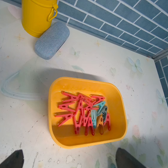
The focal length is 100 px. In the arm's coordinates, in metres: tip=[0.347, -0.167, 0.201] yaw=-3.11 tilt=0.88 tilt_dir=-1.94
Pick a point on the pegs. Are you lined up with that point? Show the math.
Pegs: pixel (82, 113)
Going straight down, the gripper lands at: (38, 137)
Gap right in the picture ≈ 0.129 m
Gap up in the picture ≈ 0.063 m
Picture right, in the arm's axes = (cos(yaw), sin(yaw)) = (cos(-3.11), sin(-3.11)) = (-1.000, -0.032)
Picture up, in the arm's axes = (-sin(yaw), cos(yaw)) = (0.032, -1.000)
Move = gap right × picture right + gap up × picture up = 0.129 × (-1.000, -0.032) + 0.063 × (0.032, -1.000) = (-0.127, -0.067) m
Goal = tip + move = (0.347, -0.167) + (-0.127, -0.067) = (0.220, -0.234) m
Distance to move = √((-0.127)² + (-0.067)²) = 0.144 m
Lined up (within 0.02 m)? 0.144 ≥ 0.02, so no
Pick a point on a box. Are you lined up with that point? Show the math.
Box: pixel (84, 82)
Going straight down, the gripper lands at: (38, 137)
Gap right in the picture ≈ 0.116 m
Gap up in the picture ≈ 0.147 m
Picture right, in the arm's axes = (cos(yaw), sin(yaw)) = (cos(-3.11), sin(-3.11)) = (-1.000, -0.032)
Picture up, in the arm's axes = (-sin(yaw), cos(yaw)) = (0.032, -1.000)
Move = gap right × picture right + gap up × picture up = 0.116 × (-1.000, -0.032) + 0.147 × (0.032, -1.000) = (-0.111, -0.151) m
Goal = tip + move = (0.347, -0.167) + (-0.111, -0.151) = (0.236, -0.318) m
Distance to move = √((-0.111)² + (-0.151)²) = 0.187 m
Lined up (within 0.02 m)? 0.187 ≥ 0.02, so no
